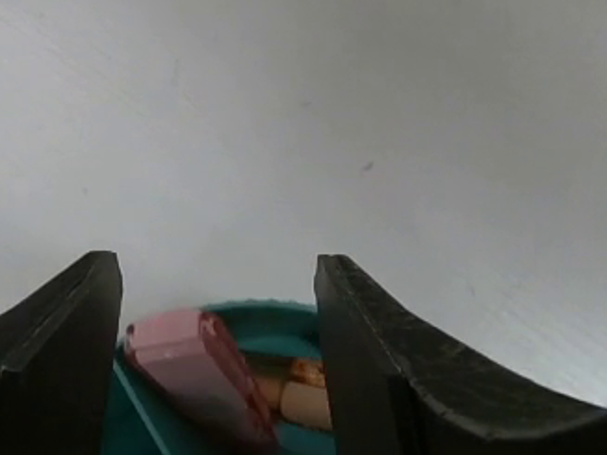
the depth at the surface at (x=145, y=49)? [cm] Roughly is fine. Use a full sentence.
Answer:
Along the camera's viewing axis, the surface at (x=145, y=49) is 33 centimeters out.
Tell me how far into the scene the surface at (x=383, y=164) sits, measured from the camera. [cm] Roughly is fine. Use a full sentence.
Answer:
The surface at (x=383, y=164) has a depth from the camera of 31 centimeters.
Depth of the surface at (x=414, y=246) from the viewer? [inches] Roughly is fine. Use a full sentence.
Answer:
Looking through the camera, the surface at (x=414, y=246) is about 12 inches away.
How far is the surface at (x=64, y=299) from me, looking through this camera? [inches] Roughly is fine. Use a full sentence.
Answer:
From the lens, the surface at (x=64, y=299) is about 4 inches away.
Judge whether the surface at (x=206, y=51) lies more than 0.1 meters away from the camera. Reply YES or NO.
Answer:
YES
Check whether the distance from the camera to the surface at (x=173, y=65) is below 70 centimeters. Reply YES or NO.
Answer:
YES
